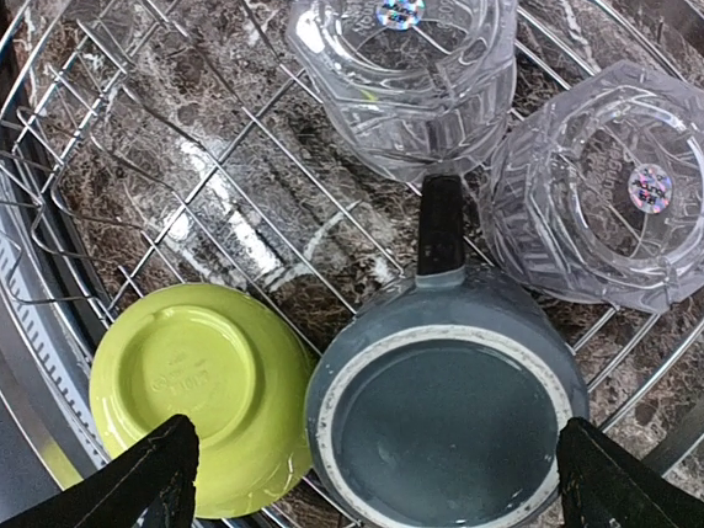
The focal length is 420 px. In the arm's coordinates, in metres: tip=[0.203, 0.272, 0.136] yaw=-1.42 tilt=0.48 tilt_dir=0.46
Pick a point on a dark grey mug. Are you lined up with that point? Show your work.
Dark grey mug: pixel (442, 398)
Where the gripper would land: (386, 426)
Offset right in the image ≈ 0.015 m
Offset up in the image ≈ 0.009 m
Image right, in the arm's axes = (cos(yaw), sin(yaw)) = (cos(-1.42), sin(-1.42)) = (0.150, -0.989)
Image up, in the arm's axes = (-sin(yaw), cos(yaw)) = (0.989, 0.150)
Move = offset right × image right + offset up × image up = 0.015 × (0.150, -0.989) + 0.009 × (0.989, 0.150) = (0.011, -0.013) m
New position = tip + move = (0.203, 0.272) + (0.011, -0.013) = (0.214, 0.259) m
Length of the move = √(0.011² + (-0.013)²) = 0.017 m
Lined up (within 0.02 m)? 0.017 < 0.02, so yes
